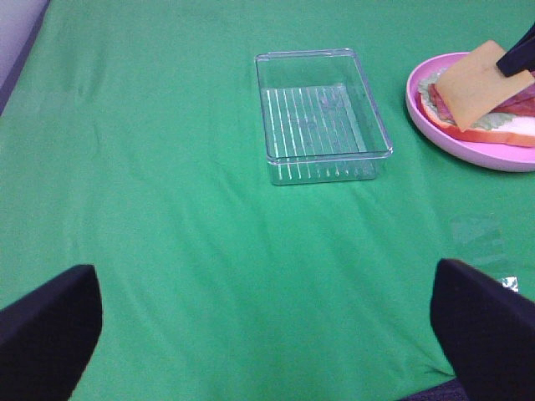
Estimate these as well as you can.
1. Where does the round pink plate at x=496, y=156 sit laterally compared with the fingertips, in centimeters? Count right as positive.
+25.6
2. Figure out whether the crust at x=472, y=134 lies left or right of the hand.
right
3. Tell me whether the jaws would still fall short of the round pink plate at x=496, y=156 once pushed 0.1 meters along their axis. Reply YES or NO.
YES
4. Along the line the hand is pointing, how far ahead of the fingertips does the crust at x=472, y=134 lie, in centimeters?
37.0
